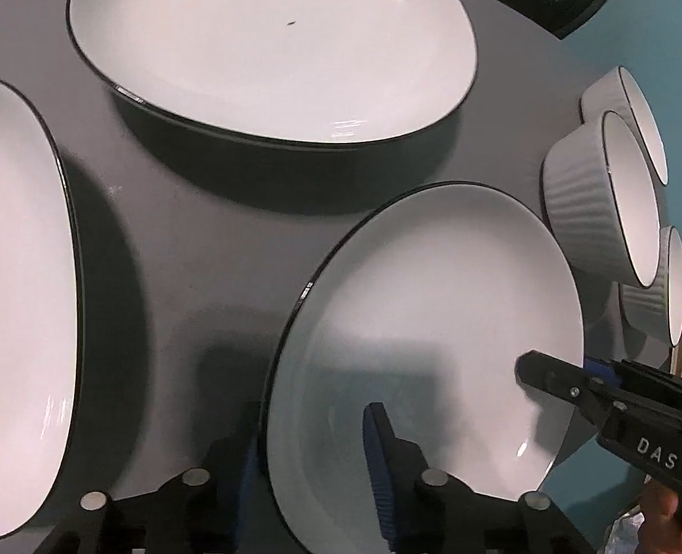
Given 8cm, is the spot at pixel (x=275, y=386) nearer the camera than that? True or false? false
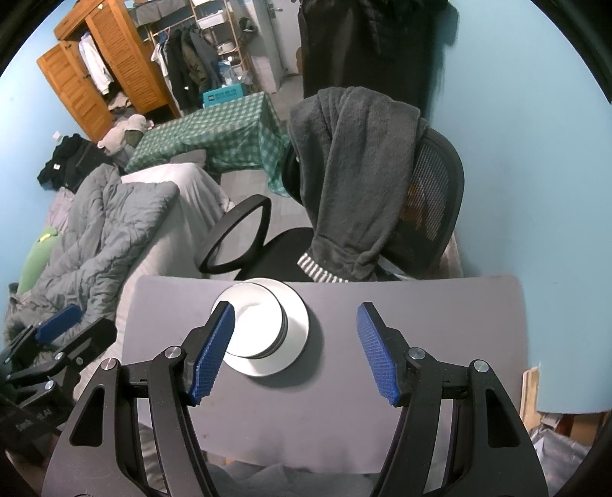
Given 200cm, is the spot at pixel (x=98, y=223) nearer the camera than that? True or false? true
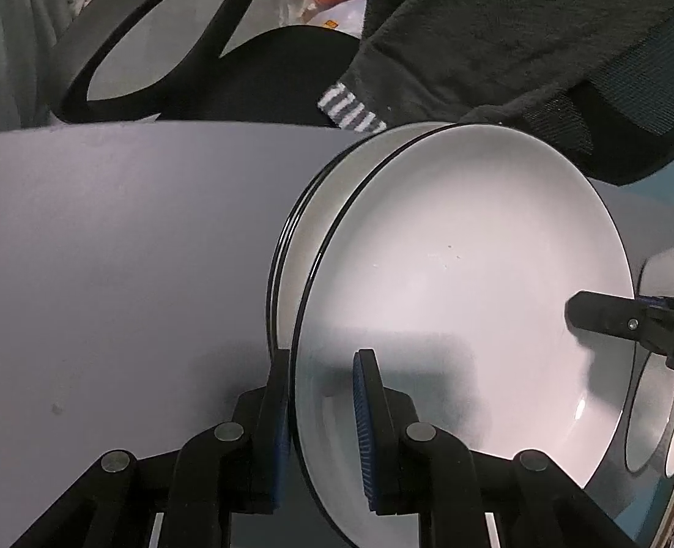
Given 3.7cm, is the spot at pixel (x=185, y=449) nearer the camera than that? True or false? false
